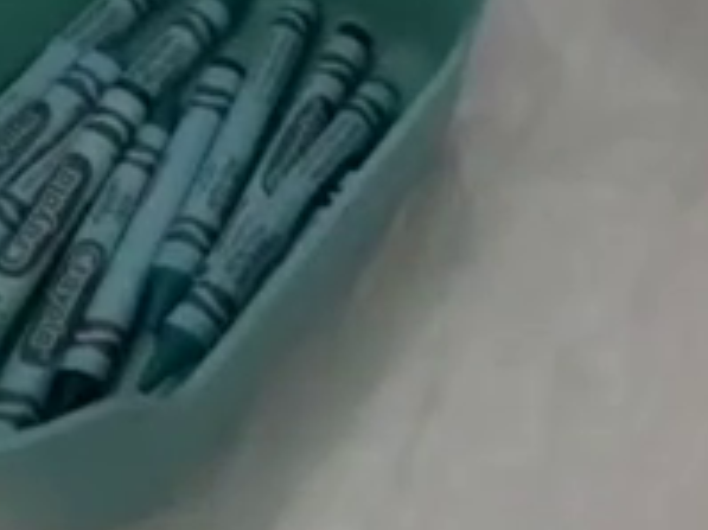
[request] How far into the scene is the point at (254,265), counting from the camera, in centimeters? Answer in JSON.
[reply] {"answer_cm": 24}
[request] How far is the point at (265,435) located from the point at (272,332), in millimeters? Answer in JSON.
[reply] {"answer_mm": 25}
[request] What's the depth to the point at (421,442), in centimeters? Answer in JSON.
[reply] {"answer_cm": 23}
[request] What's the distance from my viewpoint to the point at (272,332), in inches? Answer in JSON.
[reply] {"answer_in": 9}
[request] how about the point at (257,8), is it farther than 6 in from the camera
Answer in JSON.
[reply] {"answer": true}
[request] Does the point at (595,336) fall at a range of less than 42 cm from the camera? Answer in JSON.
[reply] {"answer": true}
